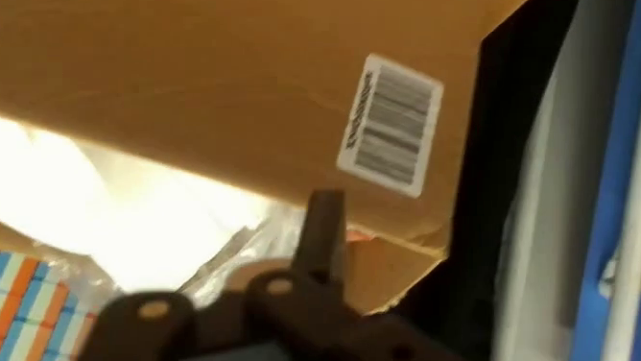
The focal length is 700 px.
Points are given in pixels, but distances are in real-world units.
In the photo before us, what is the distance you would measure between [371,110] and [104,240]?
0.715 ft

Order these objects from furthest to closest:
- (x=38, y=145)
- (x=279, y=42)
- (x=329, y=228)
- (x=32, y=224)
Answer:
(x=32, y=224) → (x=38, y=145) → (x=279, y=42) → (x=329, y=228)

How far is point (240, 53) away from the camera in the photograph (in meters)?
0.379

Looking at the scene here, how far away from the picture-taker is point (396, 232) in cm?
36.9

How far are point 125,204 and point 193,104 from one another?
12.3cm

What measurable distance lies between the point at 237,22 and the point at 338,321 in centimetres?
30.2

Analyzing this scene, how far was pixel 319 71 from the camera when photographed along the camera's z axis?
38.8 cm

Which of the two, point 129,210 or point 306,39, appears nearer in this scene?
point 306,39

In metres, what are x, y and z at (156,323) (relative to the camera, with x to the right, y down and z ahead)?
(-0.024, 0.021, 0.109)

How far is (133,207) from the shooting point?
45.9 centimetres

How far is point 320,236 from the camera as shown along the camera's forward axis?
136 millimetres

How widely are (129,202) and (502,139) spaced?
0.532m

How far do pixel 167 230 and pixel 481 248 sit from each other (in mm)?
426

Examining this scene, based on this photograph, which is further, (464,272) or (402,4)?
(464,272)

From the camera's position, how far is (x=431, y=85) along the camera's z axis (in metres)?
0.410

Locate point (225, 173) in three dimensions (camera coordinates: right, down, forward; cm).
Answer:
(-4.6, -0.4, 35.3)

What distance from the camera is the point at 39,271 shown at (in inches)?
29.33

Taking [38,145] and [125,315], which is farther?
[38,145]

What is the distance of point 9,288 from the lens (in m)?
0.734

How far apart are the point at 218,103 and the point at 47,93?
7.8 centimetres

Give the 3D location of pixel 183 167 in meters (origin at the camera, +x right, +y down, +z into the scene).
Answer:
(-0.065, -0.007, 0.350)

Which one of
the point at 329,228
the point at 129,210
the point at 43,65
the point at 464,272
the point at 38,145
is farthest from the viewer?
the point at 464,272

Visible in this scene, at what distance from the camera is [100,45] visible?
36.0 cm
